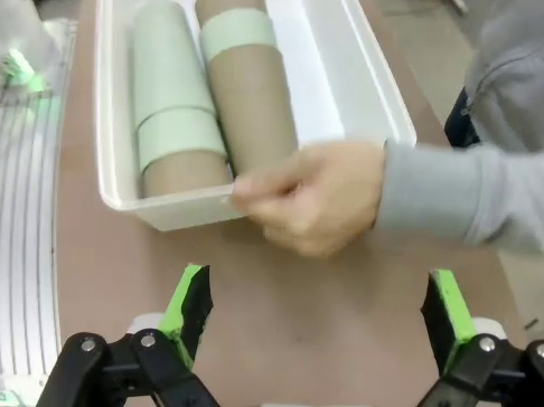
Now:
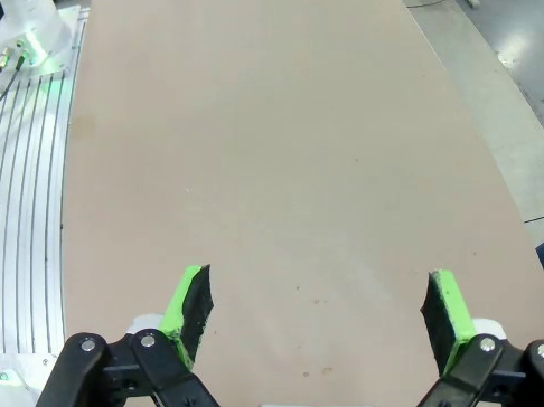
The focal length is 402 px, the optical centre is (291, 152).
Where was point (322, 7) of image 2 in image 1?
hidden
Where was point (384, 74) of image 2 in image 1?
hidden
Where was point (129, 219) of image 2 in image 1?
[120, 256]
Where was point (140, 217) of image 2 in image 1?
[130, 254]
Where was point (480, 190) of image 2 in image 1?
hidden
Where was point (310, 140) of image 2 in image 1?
hidden
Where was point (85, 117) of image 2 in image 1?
[74, 149]
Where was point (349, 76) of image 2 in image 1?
hidden
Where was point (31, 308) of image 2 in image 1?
[26, 330]
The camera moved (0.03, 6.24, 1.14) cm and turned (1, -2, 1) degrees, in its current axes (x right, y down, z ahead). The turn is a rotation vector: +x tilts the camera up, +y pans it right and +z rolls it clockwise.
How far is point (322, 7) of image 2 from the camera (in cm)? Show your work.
Match in image 1: hidden, so can't triangulate
Estimated depth ≈ 70.6 cm
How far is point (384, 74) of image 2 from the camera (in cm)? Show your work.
Match in image 1: hidden, so can't triangulate
Estimated depth ≈ 62.4 cm
